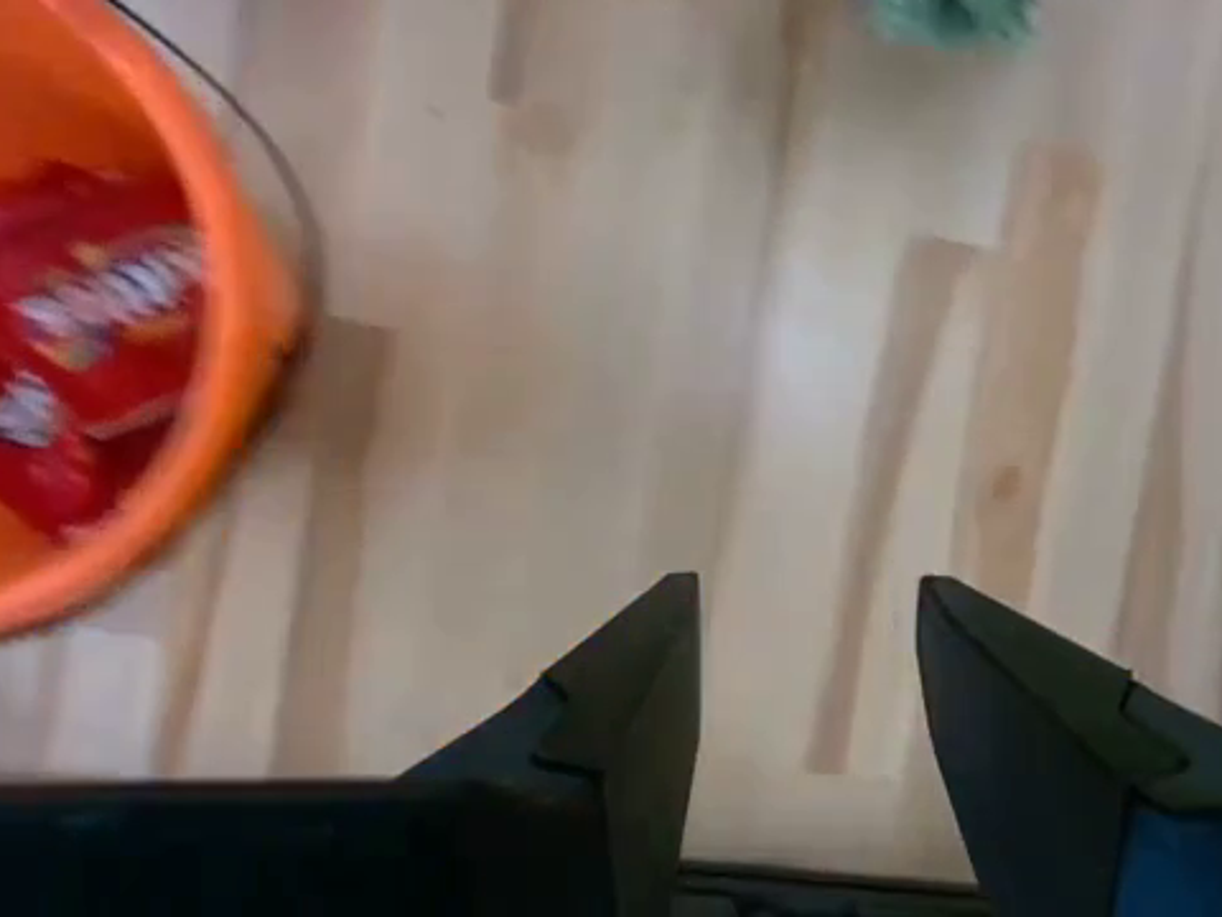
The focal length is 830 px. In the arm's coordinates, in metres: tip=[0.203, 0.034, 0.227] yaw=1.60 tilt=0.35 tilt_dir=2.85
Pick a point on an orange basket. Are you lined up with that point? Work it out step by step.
Orange basket: pixel (70, 334)
Spot straight below the gripper: (700, 502)
Offset right in the picture ≈ -0.194 m
Offset up in the picture ≈ 0.057 m
Picture right, in the arm's axes = (cos(yaw), sin(yaw)) = (cos(1.60), sin(1.60)) = (-0.029, 1.000)
Picture up, in the arm's axes = (-sin(yaw), cos(yaw)) = (-1.000, -0.029)
Move = offset right × picture right + offset up × picture up = -0.194 × (-0.029, 1.000) + 0.057 × (-1.000, -0.029) = (-0.051, -0.196) m
Target = tip + move = (0.203, 0.034) + (-0.051, -0.196) = (0.152, -0.162) m
Length of the move = √((-0.051)² + (-0.196)²) = 0.203 m
Lined up (within 0.02 m)? 0.203 ≥ 0.02, so no
